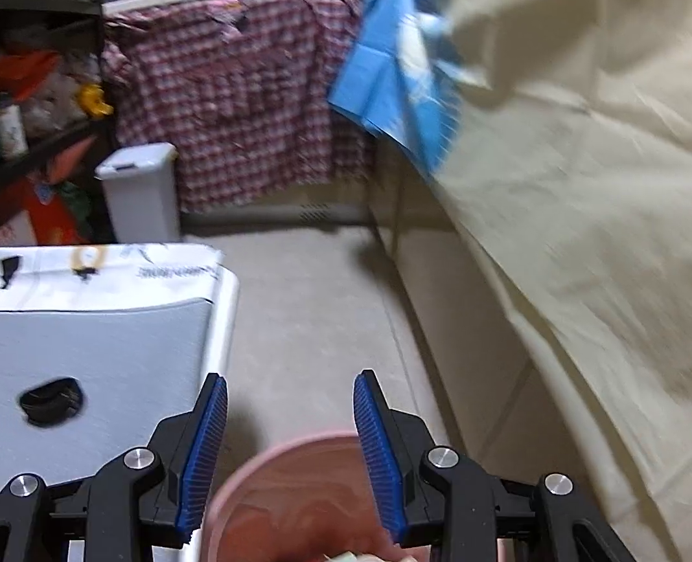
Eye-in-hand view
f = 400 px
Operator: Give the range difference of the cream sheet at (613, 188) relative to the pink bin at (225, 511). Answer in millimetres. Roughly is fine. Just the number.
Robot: -75
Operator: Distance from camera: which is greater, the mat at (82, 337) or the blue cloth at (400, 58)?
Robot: blue cloth
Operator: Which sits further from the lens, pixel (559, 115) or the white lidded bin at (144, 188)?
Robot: white lidded bin at (144, 188)
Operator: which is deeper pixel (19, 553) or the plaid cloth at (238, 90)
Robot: plaid cloth at (238, 90)
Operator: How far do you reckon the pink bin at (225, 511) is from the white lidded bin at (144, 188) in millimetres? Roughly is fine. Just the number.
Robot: 918
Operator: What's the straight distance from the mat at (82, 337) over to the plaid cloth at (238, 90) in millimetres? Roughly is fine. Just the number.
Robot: 905
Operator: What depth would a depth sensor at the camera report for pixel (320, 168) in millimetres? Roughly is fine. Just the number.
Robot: 1187
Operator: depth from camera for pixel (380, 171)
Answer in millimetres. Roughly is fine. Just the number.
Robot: 1097
